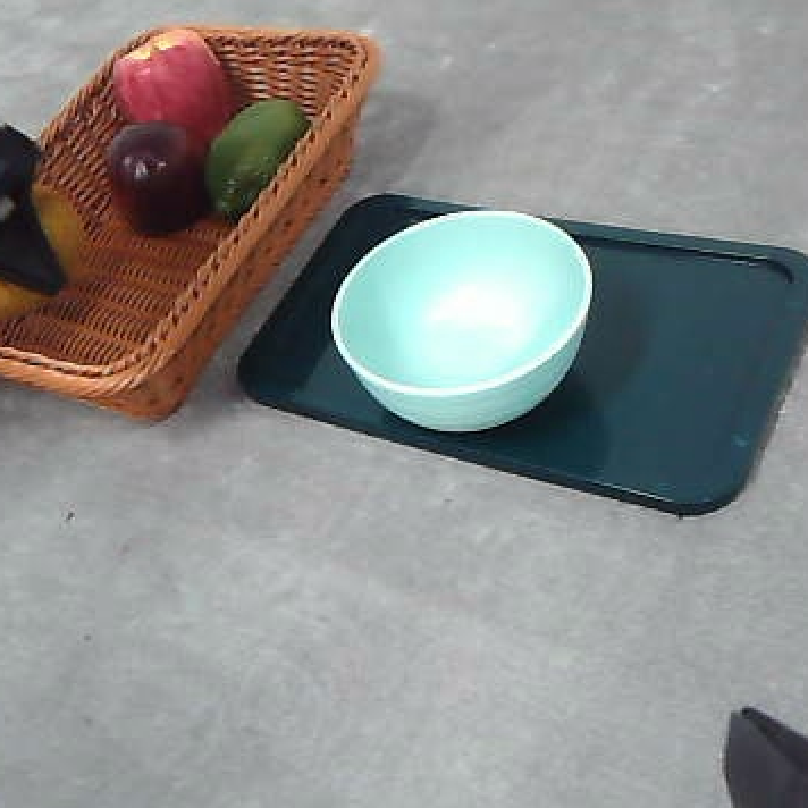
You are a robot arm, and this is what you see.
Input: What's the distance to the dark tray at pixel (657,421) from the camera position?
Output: Roughly 47.1 cm.
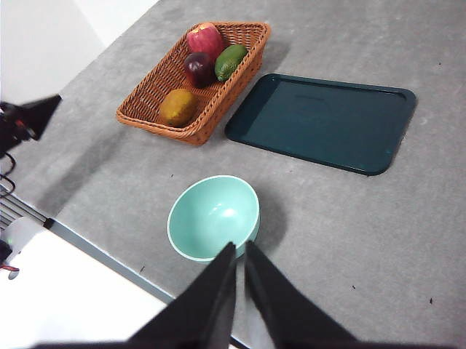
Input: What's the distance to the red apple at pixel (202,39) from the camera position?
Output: Roughly 62.8 cm.
